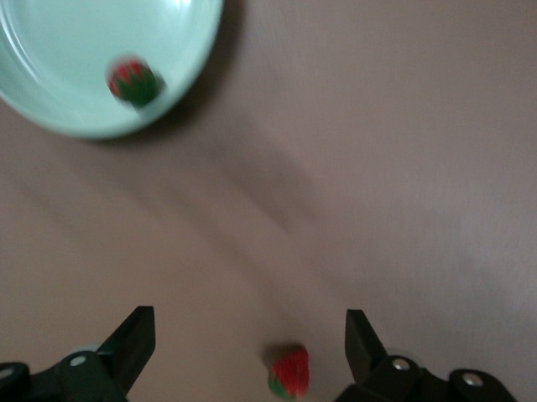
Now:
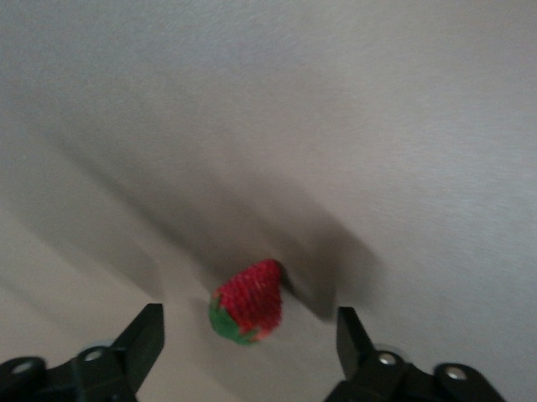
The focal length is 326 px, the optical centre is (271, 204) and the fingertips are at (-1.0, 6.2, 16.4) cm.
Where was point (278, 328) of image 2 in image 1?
[308, 391]
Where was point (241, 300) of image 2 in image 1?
[289, 377]
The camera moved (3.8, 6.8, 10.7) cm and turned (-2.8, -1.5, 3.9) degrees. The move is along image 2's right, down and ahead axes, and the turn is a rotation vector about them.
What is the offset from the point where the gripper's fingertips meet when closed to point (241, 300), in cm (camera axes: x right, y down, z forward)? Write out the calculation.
In image 1: (289, 377)
Lens distortion: small
Corrected for the turn = (289, 377) rotated by (2.8, 1.5, -3.9) degrees = (308, 356)
Shift in x = 308 − 241 = 67 px
Pixels from centre = 308 − 271 = 37 px
Depth = (focal length × move right − pixels from centre × move ahead) / shift = (326 × 3.8 − 37 × 10.7) / 67 = (1238.8 − 395.9) / 67 = 842.9 / 67 = 12.6 cm
Right of the camera = (x − centre x) × depth / focal length = (241 − 271) × 12.6 / 326 = -1.2 cm
Down from the camera = (y − centre y) × depth / focal length = (300 − 204) × 12.6 / 326 = 3.7 cm
From the fingertips = (right, down, depth) − fingertips = (-1.2, 3.7, 12.6) − (-1.0, 6.2, 16.4) = (-0.2, -2.5, -3.8) cm
Between the fingers? no
